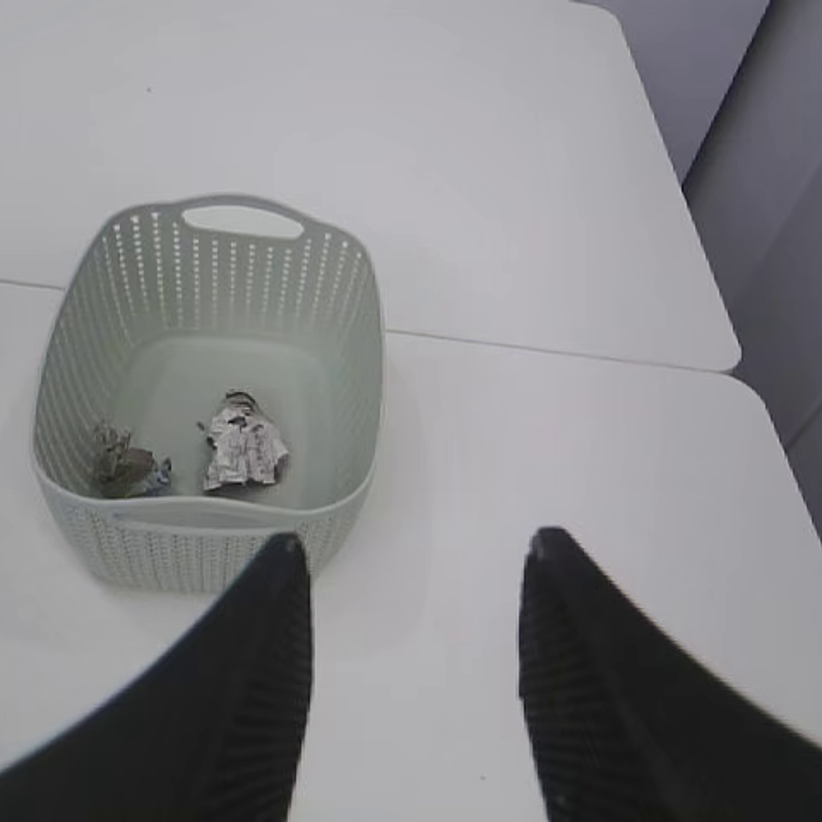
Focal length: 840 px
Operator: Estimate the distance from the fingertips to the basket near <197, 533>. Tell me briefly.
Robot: 26 cm away.
